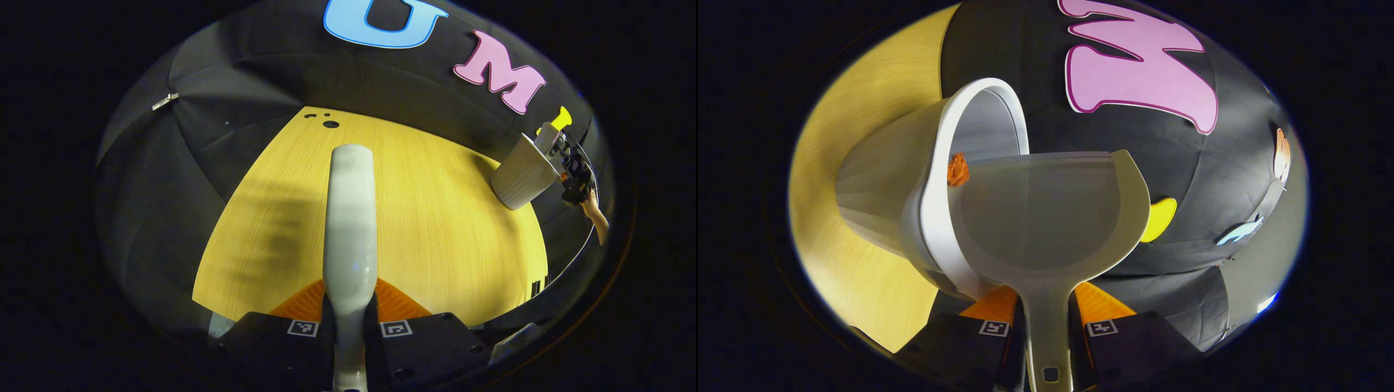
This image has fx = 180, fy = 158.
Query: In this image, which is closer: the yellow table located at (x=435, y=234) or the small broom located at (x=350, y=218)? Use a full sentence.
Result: Weighing the yellow table located at (x=435, y=234) against the small broom located at (x=350, y=218) for camera distance, the nearer is the small broom.
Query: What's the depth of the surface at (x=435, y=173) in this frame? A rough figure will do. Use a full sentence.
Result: The range from the camera to the surface at (x=435, y=173) is 49 cm.
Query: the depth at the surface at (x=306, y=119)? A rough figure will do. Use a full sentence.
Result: The surface at (x=306, y=119) appears at a camera distance of 58 cm.
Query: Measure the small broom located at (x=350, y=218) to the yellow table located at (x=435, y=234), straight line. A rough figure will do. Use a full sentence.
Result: The vector from the small broom located at (x=350, y=218) to the yellow table located at (x=435, y=234) has a length of 32 cm.
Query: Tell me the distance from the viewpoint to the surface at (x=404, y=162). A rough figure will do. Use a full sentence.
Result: The surface at (x=404, y=162) sits 50 cm from the camera.
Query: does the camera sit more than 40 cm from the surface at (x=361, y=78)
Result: yes
